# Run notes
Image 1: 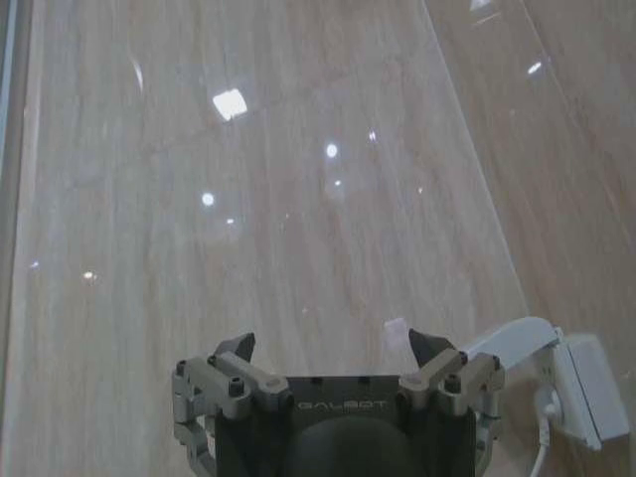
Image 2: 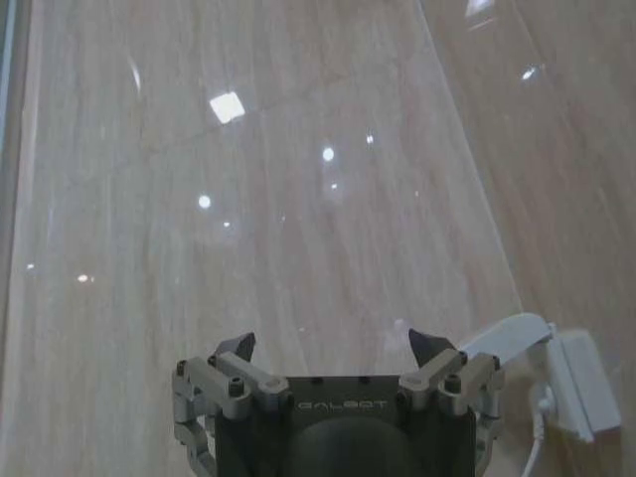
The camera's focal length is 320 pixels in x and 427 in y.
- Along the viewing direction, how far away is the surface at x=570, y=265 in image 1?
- That's 36.2 centimeters.
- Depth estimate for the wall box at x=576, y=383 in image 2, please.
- Maybe 34.1 centimeters.
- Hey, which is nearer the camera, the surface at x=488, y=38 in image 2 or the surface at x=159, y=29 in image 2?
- The surface at x=488, y=38 in image 2.
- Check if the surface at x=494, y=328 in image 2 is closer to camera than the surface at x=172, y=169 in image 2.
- Yes.
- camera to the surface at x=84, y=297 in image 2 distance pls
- About 63.3 centimeters from the camera.
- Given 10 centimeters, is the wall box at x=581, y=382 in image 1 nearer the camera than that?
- No.
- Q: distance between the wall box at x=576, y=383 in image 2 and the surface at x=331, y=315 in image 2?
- roughly 32.8 centimeters
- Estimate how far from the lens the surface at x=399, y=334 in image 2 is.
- Maybe 51.3 centimeters.
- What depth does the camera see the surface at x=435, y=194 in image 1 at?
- The camera is 56.9 centimeters from the surface at x=435, y=194 in image 1.
